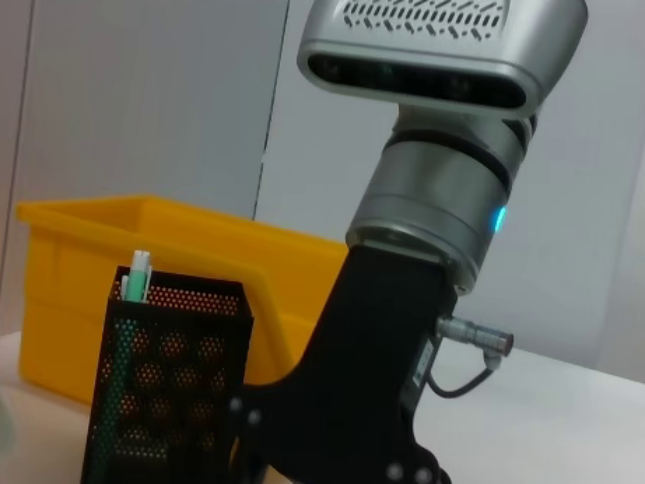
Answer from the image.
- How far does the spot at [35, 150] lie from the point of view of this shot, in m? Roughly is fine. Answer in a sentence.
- Along the camera's viewing axis, the spot at [35, 150] is 0.63 m out.
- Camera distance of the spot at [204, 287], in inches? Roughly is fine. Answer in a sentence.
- The depth of the spot at [204, 287] is 19 in.
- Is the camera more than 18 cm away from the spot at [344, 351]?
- yes
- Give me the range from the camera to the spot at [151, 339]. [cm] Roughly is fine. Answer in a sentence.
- The spot at [151, 339] has a depth from the camera of 41 cm.
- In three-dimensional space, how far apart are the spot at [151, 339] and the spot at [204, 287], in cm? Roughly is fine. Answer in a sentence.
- Between the spot at [151, 339] and the spot at [204, 287], the distance is 7 cm.
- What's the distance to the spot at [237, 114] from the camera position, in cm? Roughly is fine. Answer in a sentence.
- From the lens, the spot at [237, 114] is about 91 cm away.
